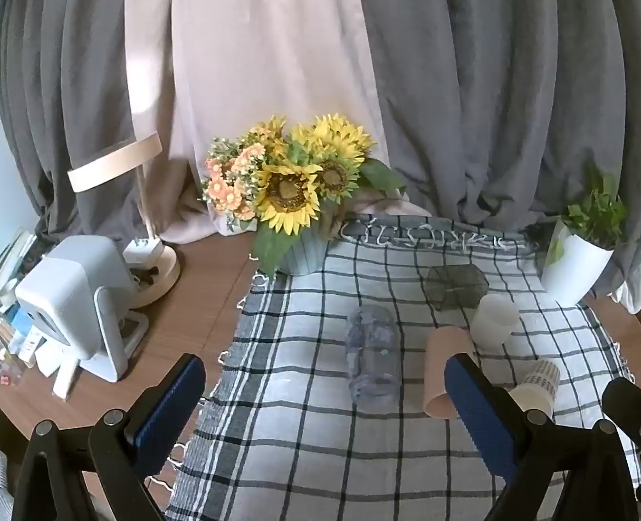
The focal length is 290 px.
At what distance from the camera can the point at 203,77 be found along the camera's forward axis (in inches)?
16.30

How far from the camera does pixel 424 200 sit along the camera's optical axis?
2.093 feet

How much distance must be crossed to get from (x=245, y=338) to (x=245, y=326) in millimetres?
24

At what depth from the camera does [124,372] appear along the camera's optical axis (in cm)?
34.8

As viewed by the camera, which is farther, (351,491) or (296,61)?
(296,61)

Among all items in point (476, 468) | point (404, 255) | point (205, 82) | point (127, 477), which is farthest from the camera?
point (404, 255)

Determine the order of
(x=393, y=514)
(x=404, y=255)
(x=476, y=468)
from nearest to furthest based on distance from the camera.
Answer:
1. (x=393, y=514)
2. (x=476, y=468)
3. (x=404, y=255)

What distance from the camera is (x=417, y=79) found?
0.410m

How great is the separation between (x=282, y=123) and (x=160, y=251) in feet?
1.193

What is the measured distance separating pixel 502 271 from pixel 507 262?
4.3 cm

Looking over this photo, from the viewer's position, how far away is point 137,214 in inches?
25.28

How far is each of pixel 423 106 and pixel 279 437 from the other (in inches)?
21.60

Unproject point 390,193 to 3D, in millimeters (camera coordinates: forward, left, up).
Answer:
(612, -151, 146)

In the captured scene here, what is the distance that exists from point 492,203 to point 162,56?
29.34 inches

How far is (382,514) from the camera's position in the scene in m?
0.213

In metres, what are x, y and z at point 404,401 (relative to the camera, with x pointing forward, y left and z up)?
(0.327, -0.105, -0.177)

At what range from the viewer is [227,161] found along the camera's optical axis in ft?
1.167

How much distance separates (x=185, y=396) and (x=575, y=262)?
0.589 m

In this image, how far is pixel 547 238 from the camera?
52.2 cm

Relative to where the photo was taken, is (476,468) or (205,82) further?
(205,82)

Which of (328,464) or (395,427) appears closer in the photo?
(328,464)

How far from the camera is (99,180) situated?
1.060 ft

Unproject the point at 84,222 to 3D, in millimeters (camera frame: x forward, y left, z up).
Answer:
(585, 628, 110)
